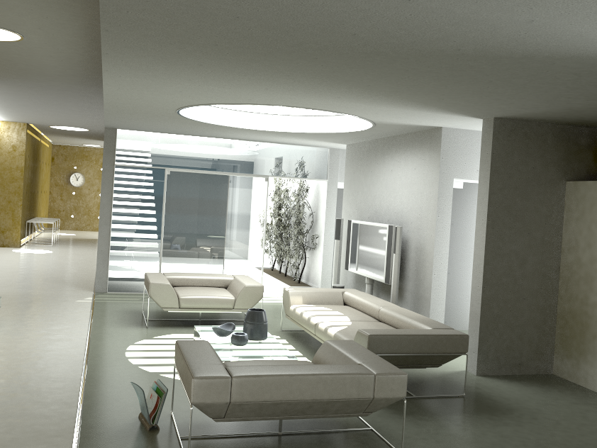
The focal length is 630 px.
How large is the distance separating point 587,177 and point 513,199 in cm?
97

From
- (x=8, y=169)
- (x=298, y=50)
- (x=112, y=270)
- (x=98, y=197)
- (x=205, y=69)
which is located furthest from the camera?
(x=98, y=197)

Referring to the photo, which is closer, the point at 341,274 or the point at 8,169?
the point at 341,274

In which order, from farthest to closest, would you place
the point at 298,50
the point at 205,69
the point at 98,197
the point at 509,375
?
1. the point at 98,197
2. the point at 509,375
3. the point at 205,69
4. the point at 298,50

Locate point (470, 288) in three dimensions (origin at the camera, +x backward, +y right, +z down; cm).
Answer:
(-795, 216, 80)

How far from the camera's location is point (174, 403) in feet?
16.8

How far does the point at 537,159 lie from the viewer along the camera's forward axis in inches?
264

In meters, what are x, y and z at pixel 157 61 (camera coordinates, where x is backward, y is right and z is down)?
(-4.78, -1.08, -1.25)

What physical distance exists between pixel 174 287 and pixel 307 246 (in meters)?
3.96

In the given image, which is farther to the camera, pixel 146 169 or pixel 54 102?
pixel 54 102

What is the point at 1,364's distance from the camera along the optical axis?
587 cm

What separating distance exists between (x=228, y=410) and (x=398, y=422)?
1.62m

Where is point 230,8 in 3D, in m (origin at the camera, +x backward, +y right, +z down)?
(-3.32, -0.36, -1.15)

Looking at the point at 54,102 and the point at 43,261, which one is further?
the point at 43,261

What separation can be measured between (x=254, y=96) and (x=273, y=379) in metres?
3.11

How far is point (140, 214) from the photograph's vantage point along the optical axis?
10421mm

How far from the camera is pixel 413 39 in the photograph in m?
3.71

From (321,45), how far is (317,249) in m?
7.85

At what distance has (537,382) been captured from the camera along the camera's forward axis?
6.52 metres

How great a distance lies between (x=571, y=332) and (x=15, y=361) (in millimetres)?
5608

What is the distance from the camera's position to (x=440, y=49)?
3916mm

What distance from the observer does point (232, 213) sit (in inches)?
427

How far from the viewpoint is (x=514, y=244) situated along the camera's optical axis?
668cm
